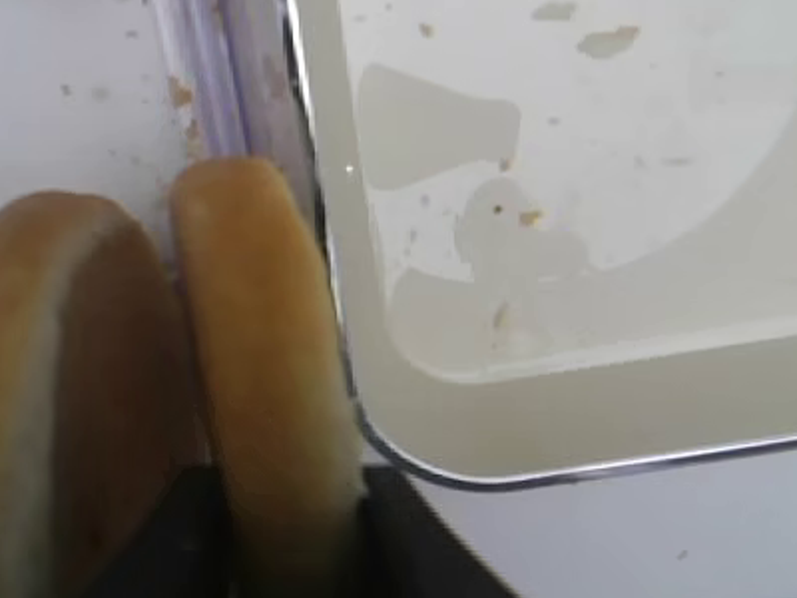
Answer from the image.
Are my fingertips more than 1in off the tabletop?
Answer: Yes
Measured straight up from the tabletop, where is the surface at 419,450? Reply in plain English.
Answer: Measured up from the tabletop, the surface at 419,450 is at 0.9in.
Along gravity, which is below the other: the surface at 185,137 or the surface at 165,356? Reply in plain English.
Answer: The one that's lower is the surface at 185,137.
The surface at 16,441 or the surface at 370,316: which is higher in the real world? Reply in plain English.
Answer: The one that's higher is the surface at 16,441.
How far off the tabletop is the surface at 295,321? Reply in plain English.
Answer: The surface at 295,321 is 3.4in above the tabletop.
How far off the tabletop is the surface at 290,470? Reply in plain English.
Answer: The surface at 290,470 is 3.8in above the tabletop.
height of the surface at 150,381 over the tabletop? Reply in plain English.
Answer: Relative to the tabletop, the height of the surface at 150,381 is 1.8in.
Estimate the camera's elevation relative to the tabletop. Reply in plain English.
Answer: The camera is 7.2in above the tabletop.
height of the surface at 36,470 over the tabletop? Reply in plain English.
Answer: Relative to the tabletop, the height of the surface at 36,470 is 3.5in.
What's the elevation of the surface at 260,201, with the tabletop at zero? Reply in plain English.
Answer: Relative to the tabletop, the height of the surface at 260,201 is 2.8in.
